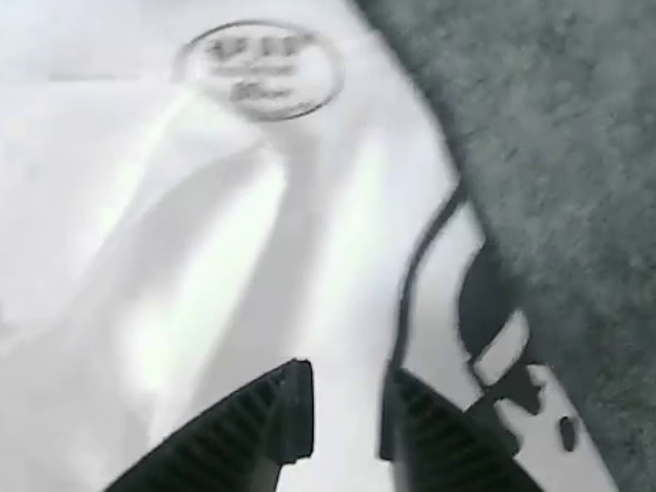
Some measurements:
estimated depth of the white shirt near (x=103, y=247) (centimetres)	17.2
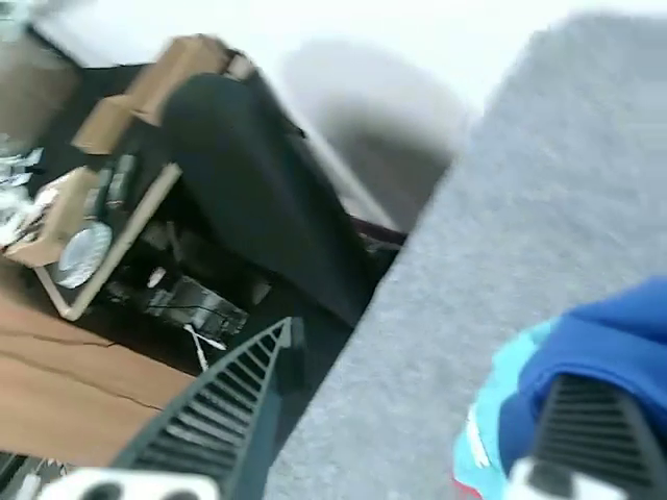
estimated depth of the dark chair near (x=262, y=199) (centimetres)	59.8
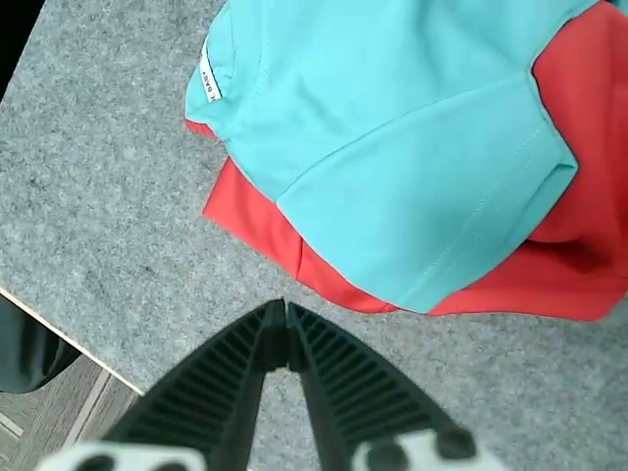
estimated depth of pixel (x=489, y=64) (centimetres)	19.4
